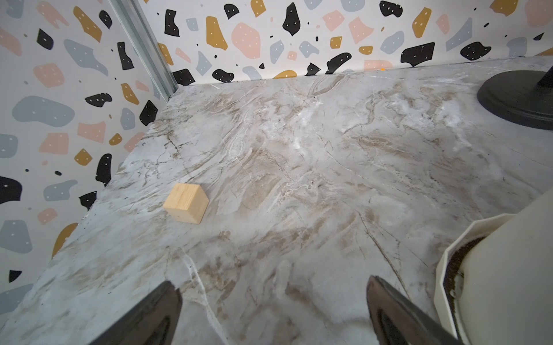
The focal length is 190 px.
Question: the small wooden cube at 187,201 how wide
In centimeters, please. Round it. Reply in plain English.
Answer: The estimated width of the small wooden cube at 187,201 is 4cm.

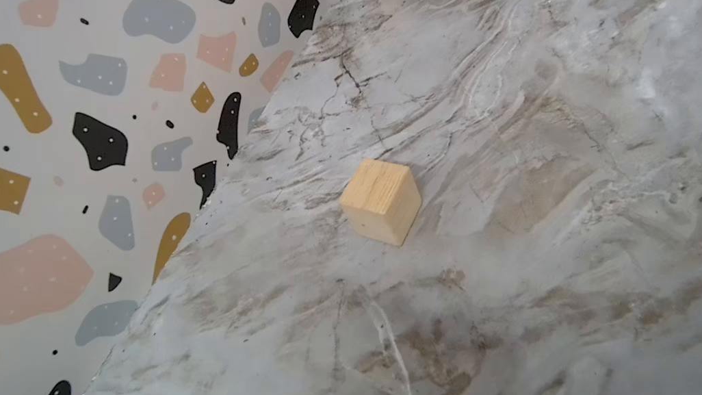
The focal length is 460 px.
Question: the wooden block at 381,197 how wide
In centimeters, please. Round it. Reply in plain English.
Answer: The estimated width of the wooden block at 381,197 is 4cm.

